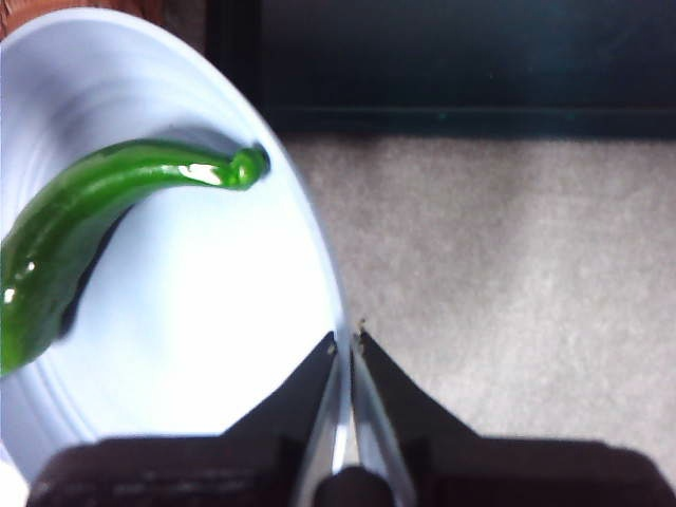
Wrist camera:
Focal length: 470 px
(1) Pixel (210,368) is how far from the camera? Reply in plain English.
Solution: It's roughly 17.6 centimetres from the lens.
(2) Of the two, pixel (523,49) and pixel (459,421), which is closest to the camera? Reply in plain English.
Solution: Pixel (459,421) is closer to the camera.
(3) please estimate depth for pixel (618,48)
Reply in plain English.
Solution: 17.3 centimetres.
